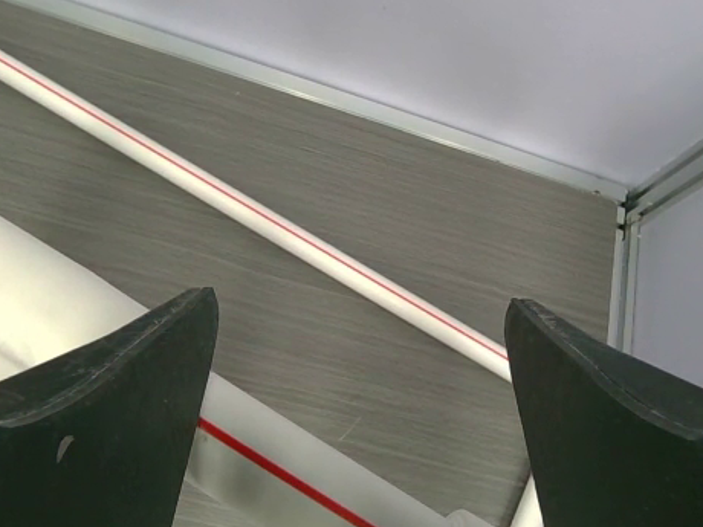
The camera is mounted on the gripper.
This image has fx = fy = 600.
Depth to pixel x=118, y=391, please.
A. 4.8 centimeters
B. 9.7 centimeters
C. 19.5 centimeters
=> B
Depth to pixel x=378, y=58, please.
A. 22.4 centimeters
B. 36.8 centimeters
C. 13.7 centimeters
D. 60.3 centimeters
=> D
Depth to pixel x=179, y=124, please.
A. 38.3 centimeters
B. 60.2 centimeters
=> B
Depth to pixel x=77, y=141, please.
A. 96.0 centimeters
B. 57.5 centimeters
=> B
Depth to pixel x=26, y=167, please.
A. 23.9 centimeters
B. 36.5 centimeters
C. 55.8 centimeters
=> C
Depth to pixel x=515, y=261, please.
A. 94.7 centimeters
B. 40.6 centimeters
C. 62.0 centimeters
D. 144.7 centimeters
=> C
